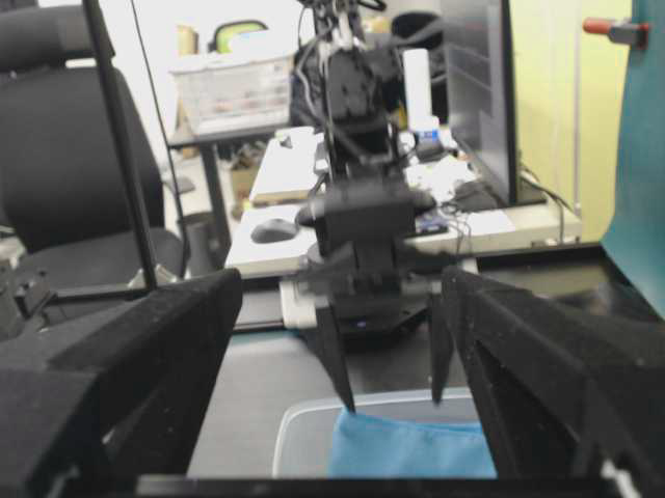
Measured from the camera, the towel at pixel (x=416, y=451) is 495 mm away.
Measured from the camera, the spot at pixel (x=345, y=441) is 510 mm away.
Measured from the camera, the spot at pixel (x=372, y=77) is 554 mm away.
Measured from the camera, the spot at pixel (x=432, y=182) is 1408 mm away.
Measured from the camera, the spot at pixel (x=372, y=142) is 556 mm away.
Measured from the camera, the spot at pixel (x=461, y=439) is 502 mm away.
